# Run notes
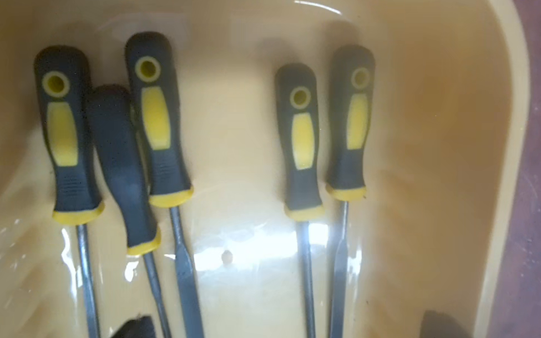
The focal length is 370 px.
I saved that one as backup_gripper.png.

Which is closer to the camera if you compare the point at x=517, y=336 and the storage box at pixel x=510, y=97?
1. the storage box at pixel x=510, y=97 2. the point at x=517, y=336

1

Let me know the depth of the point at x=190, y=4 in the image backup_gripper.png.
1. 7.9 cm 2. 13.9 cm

2

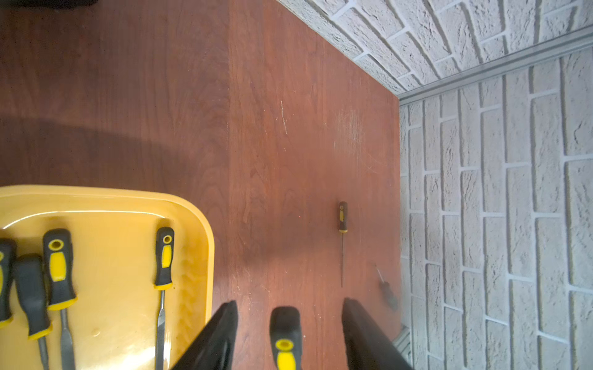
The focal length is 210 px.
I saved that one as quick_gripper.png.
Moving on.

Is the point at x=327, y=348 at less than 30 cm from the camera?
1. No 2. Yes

1

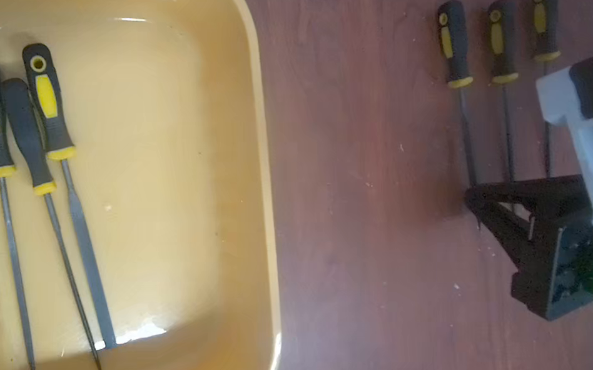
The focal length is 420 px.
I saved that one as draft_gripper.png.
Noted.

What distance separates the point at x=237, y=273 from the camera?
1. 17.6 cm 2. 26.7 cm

2

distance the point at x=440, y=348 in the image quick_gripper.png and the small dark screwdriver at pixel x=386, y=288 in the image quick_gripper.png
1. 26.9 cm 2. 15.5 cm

1

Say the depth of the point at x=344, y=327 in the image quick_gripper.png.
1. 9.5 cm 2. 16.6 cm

1

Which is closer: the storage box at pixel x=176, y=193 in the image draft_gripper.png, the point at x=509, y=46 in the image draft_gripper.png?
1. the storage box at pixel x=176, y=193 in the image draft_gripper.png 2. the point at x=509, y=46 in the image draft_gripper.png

1

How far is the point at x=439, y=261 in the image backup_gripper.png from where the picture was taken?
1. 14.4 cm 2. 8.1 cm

1

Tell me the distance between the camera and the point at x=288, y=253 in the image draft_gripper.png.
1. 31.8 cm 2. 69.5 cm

1

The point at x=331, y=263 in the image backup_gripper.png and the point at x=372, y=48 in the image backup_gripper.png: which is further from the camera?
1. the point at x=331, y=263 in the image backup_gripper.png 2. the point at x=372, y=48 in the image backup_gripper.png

1

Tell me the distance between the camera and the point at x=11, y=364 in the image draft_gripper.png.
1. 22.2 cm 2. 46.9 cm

1

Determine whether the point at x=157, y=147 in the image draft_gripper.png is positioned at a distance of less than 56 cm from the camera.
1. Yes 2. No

1

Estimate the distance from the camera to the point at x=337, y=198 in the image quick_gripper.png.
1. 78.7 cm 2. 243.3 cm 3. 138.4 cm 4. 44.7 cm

4

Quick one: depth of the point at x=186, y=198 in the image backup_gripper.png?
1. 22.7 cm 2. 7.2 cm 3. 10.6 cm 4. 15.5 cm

4

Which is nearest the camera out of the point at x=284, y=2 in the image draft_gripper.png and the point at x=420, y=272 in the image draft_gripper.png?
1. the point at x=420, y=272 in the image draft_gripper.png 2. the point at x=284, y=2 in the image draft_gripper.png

2

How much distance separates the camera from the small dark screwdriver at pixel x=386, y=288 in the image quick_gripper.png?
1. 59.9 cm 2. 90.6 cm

1

